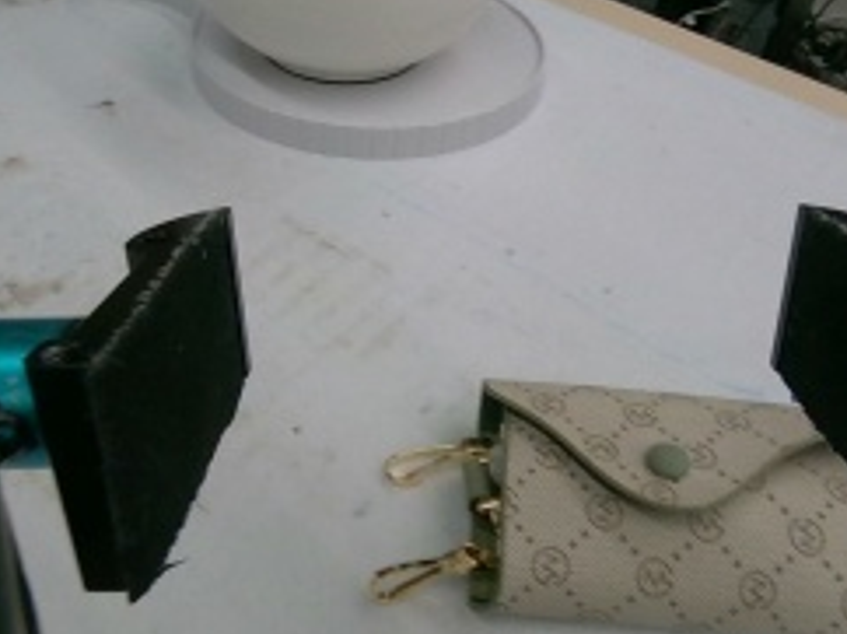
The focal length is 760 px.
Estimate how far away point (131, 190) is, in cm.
28.3
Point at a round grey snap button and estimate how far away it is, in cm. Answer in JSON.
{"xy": [666, 460], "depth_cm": 17.9}
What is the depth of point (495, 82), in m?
0.342
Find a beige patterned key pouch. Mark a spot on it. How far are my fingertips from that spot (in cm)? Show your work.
Where the fingertips would meet: pixel (510, 341), depth ≈ 11.2 cm
Beige patterned key pouch: pixel (677, 513), depth ≈ 17.8 cm
Ahead = object depth − fingertip depth = 17.8 − 11.2 = 6.6 cm
Right of the fingertips ≈ 4.4 cm
Down from the fingertips ≈ 4.4 cm
Distance = √(ahead² + right² + down²) = √(6.6² + 4.4² + 4.4²) = 9.1 cm
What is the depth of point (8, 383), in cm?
8.0
